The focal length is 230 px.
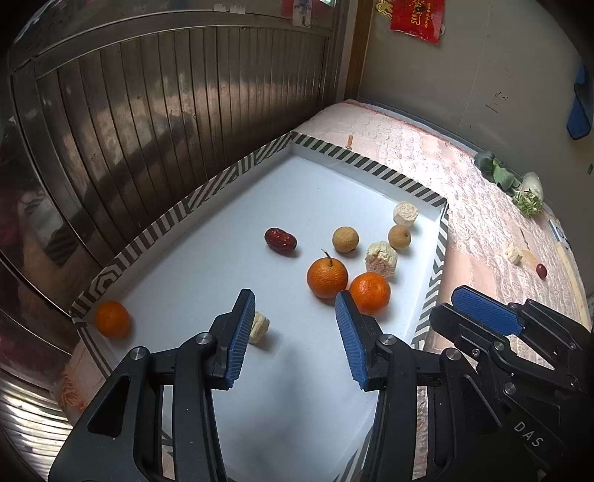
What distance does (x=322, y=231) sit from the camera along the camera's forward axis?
22.3 centimetres

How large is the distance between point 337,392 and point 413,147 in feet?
1.50

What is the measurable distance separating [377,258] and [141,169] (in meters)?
0.26

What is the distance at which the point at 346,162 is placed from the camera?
274 mm

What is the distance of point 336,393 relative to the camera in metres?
0.13

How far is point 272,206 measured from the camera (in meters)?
0.24

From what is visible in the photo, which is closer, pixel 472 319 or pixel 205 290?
pixel 472 319

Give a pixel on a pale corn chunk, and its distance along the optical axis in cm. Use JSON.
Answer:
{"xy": [259, 326], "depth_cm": 14.0}

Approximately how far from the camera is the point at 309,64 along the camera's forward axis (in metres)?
0.41

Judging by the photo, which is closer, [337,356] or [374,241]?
[337,356]

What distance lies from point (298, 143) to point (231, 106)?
11.7 centimetres

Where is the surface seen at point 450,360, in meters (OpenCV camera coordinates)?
(0.057, 0.043, 0.061)

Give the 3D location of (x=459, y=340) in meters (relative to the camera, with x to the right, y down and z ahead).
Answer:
(0.084, 0.050, 0.085)

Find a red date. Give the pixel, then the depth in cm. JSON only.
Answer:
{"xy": [280, 239], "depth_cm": 19.3}

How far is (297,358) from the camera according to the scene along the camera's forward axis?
5.79 inches

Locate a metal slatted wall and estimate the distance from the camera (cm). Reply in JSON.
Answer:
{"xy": [148, 111], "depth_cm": 17.3}

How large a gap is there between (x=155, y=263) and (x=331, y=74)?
2.084 ft

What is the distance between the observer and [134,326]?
5.67 inches

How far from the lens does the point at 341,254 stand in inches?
8.16

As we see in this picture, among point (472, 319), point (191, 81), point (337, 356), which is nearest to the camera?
point (472, 319)
